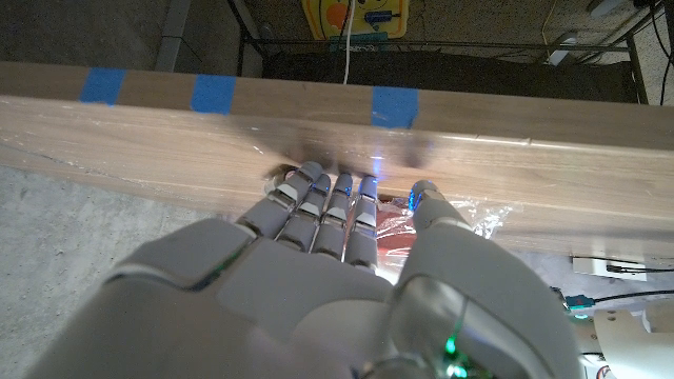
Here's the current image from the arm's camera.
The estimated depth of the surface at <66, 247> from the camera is 46.7 centimeters.
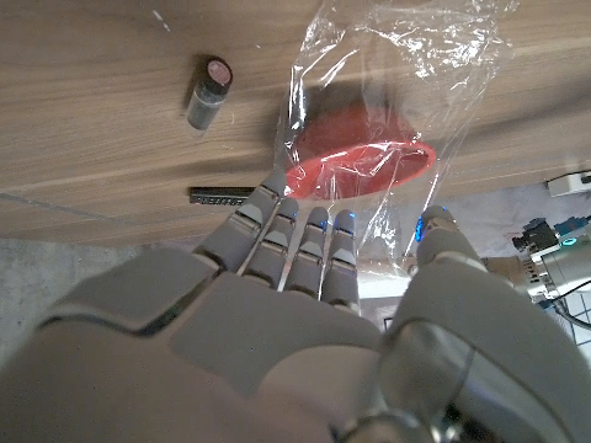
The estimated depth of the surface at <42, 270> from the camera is 63.6 centimeters.
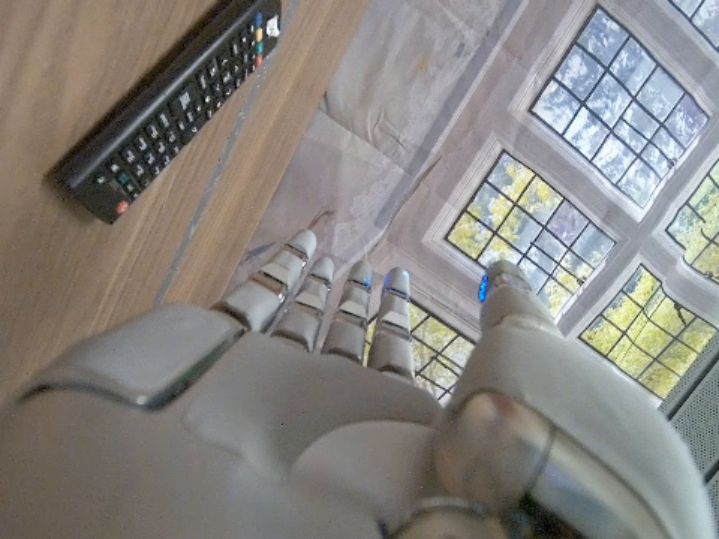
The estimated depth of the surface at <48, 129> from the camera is 14.3 centimeters.
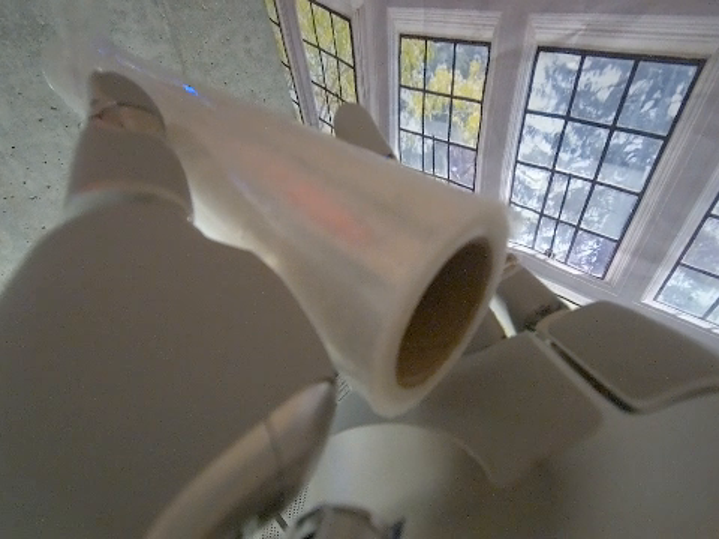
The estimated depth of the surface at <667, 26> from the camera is 31.4 centimeters.
